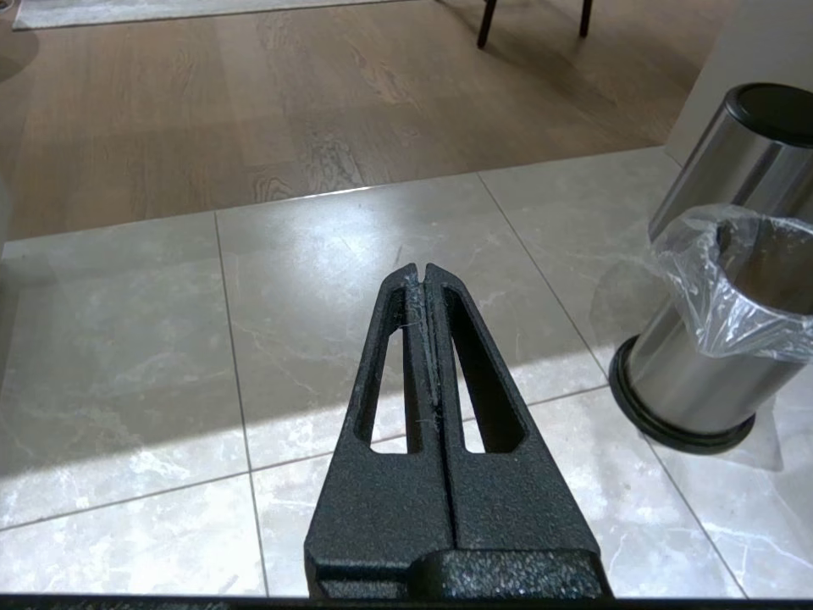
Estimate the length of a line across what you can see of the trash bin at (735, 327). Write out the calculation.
Actual size ≈ 27.7 cm
Opposite edges: (682, 214), (768, 397)
Size in pixels = √((768 - 682)² + (397 - 214)²) = 202 px
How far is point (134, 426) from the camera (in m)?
0.87
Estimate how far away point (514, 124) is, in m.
1.52
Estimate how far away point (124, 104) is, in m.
1.53
